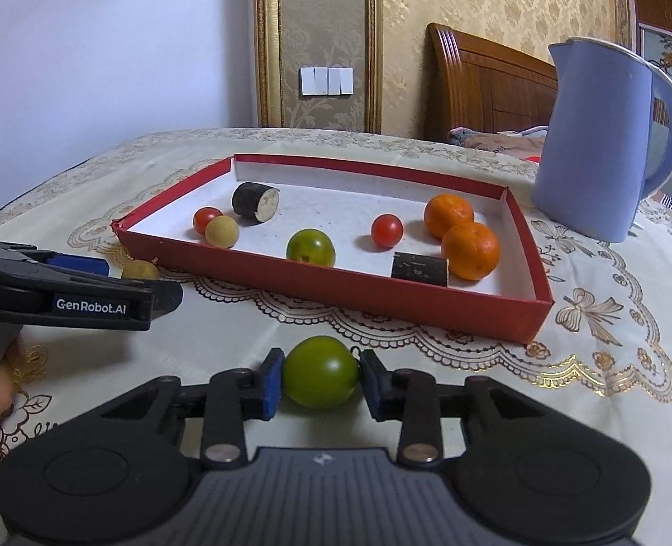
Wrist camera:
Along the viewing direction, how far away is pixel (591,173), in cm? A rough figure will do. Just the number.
28
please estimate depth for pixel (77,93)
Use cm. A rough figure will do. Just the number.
66
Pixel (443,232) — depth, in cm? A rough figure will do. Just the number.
26
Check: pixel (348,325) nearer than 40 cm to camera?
Yes.
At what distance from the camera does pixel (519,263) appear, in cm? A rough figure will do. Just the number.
23
